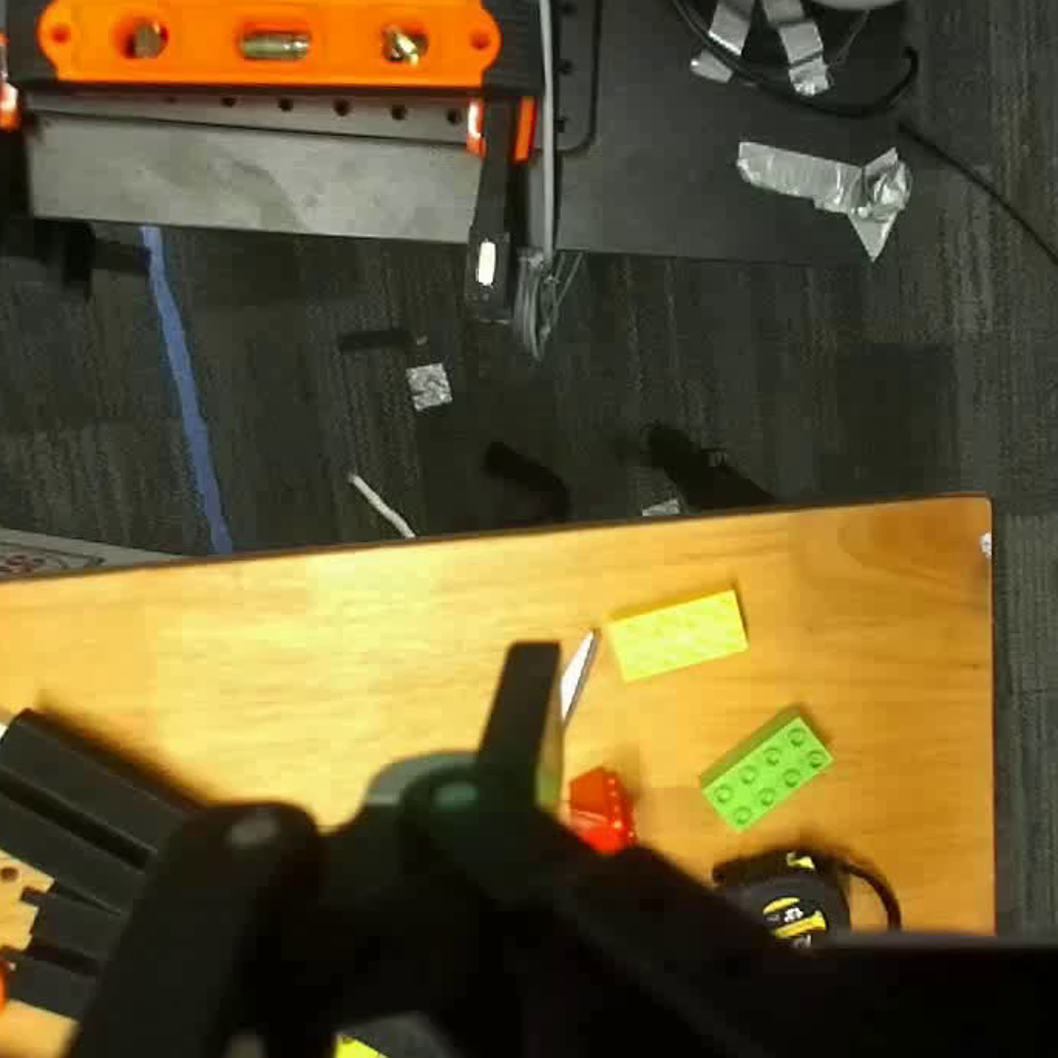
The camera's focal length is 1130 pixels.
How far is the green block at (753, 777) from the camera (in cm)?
58.8
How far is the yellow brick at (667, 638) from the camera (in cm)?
56.9
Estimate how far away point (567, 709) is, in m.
0.583
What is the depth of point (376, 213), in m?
0.546
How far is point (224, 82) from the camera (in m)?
0.507
